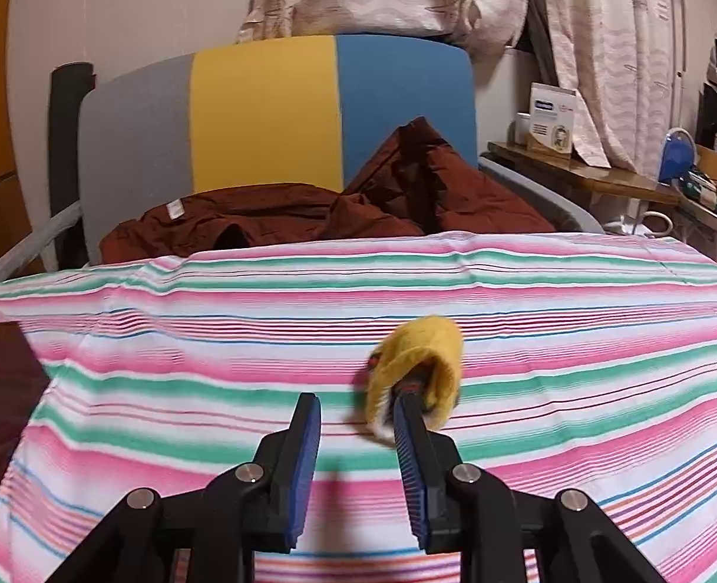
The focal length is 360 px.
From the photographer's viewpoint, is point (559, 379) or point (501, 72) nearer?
point (559, 379)

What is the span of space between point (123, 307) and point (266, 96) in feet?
2.333

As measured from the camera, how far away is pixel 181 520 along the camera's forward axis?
2.31 inches

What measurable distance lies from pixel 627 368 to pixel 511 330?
10.4 cm

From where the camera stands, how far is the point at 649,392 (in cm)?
19.6

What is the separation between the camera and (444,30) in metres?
0.817

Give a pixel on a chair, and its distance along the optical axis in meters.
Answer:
(270,126), 0.810 meters

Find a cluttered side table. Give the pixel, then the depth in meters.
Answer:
(630,179), 0.863 meters

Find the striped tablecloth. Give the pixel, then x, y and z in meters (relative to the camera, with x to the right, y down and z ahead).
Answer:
(541, 320), at (0.155, 0.024, 0.277)

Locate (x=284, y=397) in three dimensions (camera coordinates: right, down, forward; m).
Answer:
(-0.044, 0.064, 0.208)

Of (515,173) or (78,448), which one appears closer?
(78,448)

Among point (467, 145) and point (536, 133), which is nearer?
point (467, 145)

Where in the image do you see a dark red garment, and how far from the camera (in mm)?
(341, 214), 553 mm

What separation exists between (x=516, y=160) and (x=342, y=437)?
110.8 cm

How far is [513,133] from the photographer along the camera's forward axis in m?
1.209

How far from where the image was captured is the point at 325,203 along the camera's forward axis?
2.754 feet

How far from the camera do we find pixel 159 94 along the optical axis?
29.50 inches

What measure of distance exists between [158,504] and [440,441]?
0.247ft

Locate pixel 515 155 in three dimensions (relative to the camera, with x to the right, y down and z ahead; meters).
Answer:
(0.505, -0.442, 1.033)

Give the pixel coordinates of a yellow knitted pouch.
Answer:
[418, 368]

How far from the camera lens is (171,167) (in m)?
0.803

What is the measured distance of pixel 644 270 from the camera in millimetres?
364
